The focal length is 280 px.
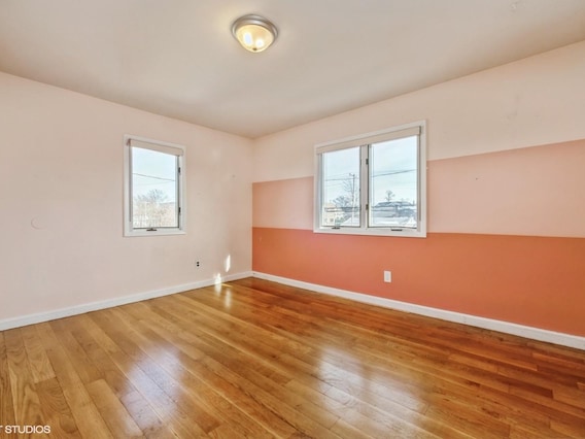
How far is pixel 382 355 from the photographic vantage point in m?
2.26

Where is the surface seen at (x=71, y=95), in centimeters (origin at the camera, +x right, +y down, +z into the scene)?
(-251, -141, 317)

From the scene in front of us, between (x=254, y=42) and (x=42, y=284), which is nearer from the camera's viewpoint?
(x=254, y=42)

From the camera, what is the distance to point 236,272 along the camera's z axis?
16.1 ft

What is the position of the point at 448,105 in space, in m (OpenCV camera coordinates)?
(1.68, -1.23, 2.98)

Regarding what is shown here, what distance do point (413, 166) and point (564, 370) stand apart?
7.24ft

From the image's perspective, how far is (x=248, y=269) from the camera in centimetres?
514

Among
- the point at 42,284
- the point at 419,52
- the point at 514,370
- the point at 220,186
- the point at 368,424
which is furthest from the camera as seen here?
the point at 220,186

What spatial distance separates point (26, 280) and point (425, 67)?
4.59m

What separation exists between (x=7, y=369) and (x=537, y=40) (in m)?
4.90

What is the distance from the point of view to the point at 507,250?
8.69 feet

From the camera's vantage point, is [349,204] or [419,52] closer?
[419,52]

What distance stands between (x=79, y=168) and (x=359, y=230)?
3474 mm

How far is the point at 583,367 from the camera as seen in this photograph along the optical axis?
205 cm

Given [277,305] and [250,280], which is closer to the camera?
[277,305]

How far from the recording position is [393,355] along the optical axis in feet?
7.42

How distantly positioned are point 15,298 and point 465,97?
199 inches

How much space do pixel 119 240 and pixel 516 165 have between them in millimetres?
4487

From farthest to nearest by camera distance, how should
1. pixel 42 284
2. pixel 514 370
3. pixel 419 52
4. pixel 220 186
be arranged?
pixel 220 186 > pixel 42 284 > pixel 419 52 > pixel 514 370

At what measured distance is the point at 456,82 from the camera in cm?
292

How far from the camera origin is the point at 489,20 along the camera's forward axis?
6.76 feet

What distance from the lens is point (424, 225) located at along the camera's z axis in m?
3.12

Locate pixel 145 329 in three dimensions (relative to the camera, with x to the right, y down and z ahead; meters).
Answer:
(-1.47, 1.10, 2.80)
